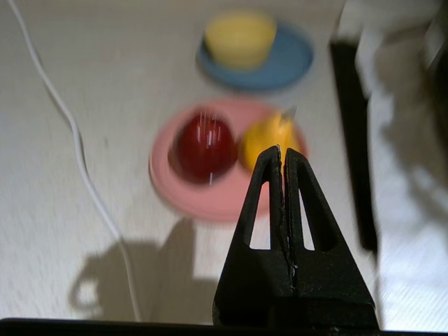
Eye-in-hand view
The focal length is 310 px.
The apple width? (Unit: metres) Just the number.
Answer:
0.072
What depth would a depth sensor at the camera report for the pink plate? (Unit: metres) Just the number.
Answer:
0.374
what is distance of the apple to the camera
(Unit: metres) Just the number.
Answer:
0.329
